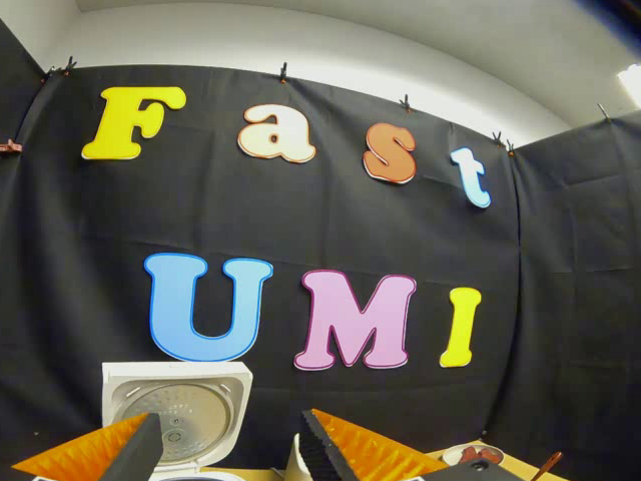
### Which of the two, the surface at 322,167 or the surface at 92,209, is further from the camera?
The surface at 322,167.

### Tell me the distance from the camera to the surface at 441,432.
Roughly 89.4 cm.

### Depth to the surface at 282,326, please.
About 80.4 cm.

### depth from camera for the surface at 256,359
Approximately 75.7 cm.

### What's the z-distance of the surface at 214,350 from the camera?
Depth: 72.5 cm.

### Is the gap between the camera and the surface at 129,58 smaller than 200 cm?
Yes

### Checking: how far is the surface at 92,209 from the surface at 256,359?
Around 63.7 cm, point to point.

